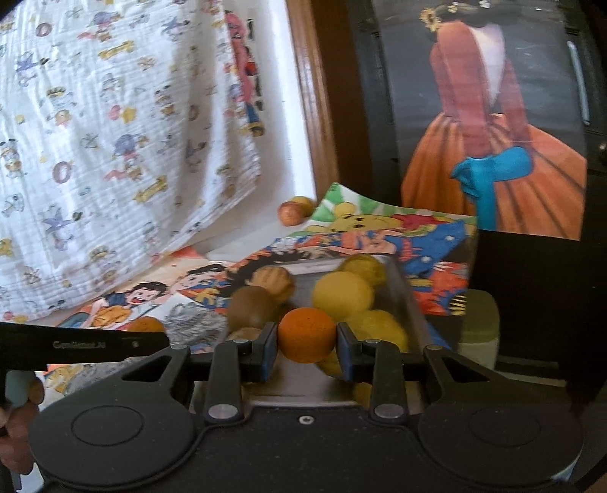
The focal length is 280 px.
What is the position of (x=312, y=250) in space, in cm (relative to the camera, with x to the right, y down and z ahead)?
(1.1, -1.9, 50.2)

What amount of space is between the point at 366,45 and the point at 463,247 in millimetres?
741

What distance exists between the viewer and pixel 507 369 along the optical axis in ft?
2.620

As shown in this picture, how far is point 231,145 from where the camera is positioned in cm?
56.3

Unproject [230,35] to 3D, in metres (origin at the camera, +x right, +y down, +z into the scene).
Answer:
(-0.181, -0.540, 0.500)

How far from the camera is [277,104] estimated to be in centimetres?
69.2

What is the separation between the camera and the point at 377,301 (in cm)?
31.5

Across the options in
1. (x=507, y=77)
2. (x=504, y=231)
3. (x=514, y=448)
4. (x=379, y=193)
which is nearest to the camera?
(x=514, y=448)

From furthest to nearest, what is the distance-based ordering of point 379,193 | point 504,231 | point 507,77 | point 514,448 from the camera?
1. point 379,193
2. point 504,231
3. point 507,77
4. point 514,448

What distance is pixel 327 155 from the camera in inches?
27.37

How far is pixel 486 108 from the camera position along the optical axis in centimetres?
57.7

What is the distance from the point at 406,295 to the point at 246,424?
0.884ft

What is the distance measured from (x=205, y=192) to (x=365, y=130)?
54.8 centimetres

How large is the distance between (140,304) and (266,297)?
9.83 inches

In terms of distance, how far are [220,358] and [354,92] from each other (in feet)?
2.870

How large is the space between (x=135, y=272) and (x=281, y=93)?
0.593 metres

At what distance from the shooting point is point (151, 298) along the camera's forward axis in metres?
0.414

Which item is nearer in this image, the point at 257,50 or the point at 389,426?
the point at 389,426

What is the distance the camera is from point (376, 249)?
435 millimetres

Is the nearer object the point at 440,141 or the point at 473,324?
the point at 473,324

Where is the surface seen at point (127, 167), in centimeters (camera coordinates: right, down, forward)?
(-30.0, -15.8, 39.1)

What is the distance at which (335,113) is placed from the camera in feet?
2.227

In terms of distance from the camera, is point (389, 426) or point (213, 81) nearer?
point (389, 426)
